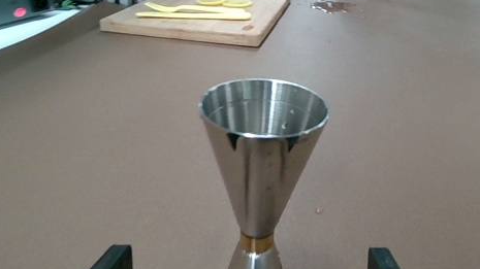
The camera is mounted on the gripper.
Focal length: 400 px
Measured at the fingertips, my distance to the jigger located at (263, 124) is 54 mm.
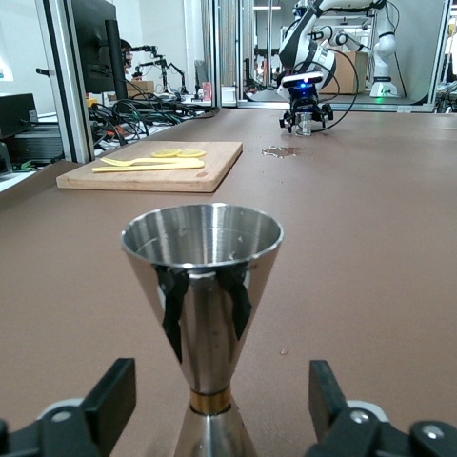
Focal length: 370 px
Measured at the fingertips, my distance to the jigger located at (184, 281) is 83 mm.
